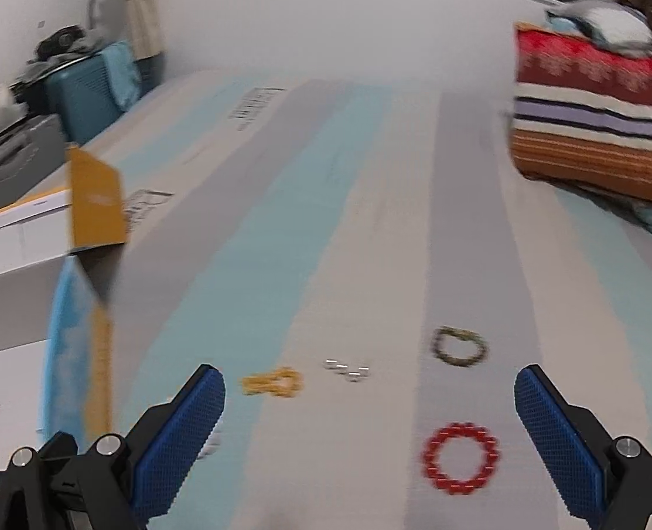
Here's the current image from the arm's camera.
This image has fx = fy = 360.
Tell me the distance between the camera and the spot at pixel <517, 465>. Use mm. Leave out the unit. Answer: 267
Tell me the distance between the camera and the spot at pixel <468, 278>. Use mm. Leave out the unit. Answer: 465
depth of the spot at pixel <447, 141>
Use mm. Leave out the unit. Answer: 807
